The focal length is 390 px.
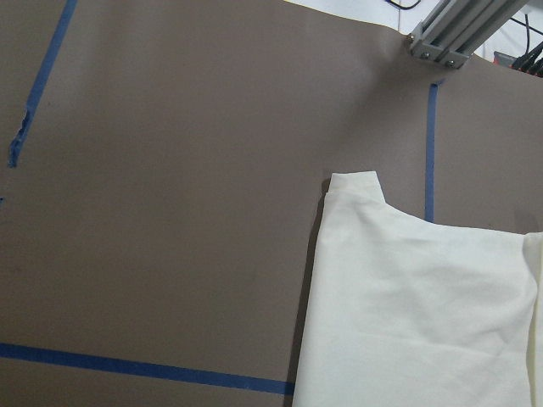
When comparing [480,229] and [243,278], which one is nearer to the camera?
[243,278]

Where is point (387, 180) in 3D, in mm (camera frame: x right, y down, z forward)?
(120, -27, 412)

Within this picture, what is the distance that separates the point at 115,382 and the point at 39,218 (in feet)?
0.486

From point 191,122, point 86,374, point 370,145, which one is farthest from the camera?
point 370,145

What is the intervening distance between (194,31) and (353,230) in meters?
0.262

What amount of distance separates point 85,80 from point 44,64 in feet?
0.129

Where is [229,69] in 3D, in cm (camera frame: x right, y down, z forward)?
(-4.4, -14.1, 40.8)

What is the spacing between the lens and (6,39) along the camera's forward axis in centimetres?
36.6

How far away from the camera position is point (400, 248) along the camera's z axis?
0.393m

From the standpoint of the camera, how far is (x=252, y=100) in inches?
15.89

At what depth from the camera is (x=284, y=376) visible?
13.19 inches

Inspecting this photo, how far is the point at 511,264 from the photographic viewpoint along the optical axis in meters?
0.416

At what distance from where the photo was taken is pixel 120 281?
1.075 feet

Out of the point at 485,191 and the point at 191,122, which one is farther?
the point at 485,191

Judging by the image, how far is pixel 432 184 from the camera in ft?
1.385

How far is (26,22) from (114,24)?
0.260ft

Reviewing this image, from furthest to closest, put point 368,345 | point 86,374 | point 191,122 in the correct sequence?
1. point 191,122
2. point 368,345
3. point 86,374

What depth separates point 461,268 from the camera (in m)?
0.402

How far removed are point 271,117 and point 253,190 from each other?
0.269 feet

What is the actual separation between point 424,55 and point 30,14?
1.368ft

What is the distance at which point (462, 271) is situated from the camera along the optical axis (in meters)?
0.401

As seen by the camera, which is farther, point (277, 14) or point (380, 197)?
point (277, 14)

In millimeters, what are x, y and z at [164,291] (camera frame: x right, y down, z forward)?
(-91, 72, 333)
